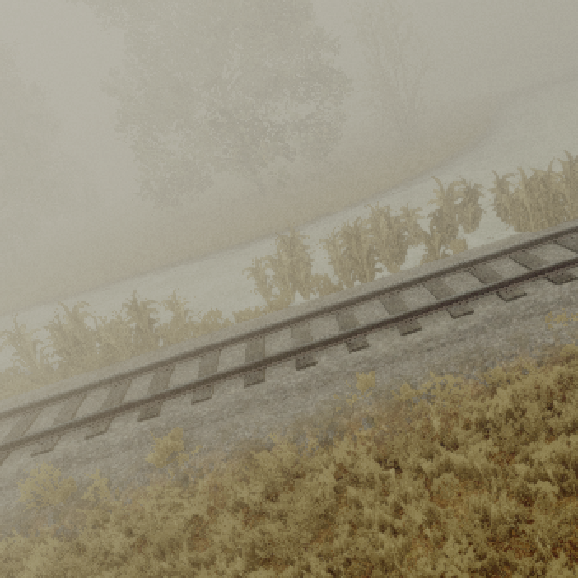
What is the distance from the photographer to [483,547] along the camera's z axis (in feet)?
16.9

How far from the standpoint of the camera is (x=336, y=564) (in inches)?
226

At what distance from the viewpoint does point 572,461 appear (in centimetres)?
583

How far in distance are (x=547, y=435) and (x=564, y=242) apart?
552 centimetres

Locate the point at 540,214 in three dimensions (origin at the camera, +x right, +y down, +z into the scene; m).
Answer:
(6.71, -1.94, 13.50)

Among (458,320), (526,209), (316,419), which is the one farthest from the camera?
(526,209)

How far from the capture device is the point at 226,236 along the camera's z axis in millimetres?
25797

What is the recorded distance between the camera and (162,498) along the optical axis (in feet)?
26.1

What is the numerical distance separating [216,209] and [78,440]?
2374 cm

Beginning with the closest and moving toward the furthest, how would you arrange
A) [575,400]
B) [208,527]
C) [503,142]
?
[575,400] < [208,527] < [503,142]

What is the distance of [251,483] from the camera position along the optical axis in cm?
741

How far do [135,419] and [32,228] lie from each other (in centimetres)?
3446

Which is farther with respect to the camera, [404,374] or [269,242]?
[269,242]

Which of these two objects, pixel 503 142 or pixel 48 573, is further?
pixel 503 142

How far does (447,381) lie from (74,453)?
6486 millimetres

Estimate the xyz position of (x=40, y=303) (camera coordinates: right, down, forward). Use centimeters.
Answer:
(-1145, 80, 2598)

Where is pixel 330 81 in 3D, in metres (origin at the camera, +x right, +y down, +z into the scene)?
(2.33, -10.80, 28.44)

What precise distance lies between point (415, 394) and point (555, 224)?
27.5 feet

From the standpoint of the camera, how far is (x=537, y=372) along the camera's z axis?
7.59m

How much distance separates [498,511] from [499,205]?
1179 cm

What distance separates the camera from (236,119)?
2773 centimetres

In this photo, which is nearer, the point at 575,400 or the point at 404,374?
the point at 575,400
